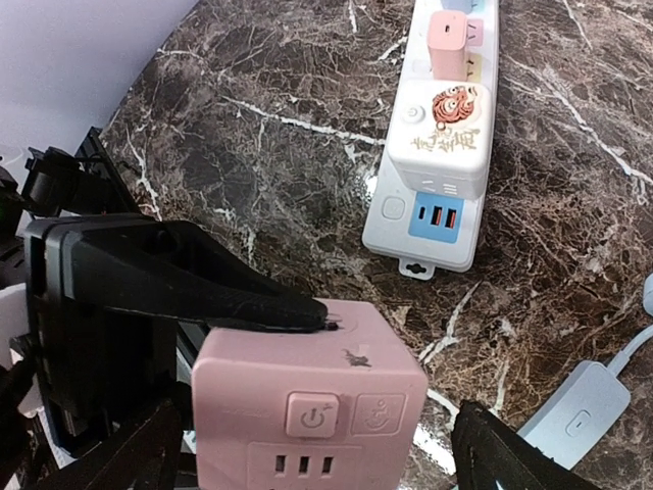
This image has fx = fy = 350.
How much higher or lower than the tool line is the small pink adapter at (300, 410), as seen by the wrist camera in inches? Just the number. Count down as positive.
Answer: -0.7
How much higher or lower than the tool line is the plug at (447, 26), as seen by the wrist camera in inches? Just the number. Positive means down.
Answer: -5.5
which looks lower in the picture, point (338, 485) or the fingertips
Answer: point (338, 485)
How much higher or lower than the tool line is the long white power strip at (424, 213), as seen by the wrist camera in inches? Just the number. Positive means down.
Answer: -0.3
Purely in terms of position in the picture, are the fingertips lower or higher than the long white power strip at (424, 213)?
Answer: lower
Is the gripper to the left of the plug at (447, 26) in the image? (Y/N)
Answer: Y
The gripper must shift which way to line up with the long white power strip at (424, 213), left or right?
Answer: right
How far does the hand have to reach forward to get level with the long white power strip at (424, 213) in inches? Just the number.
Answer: 6.1
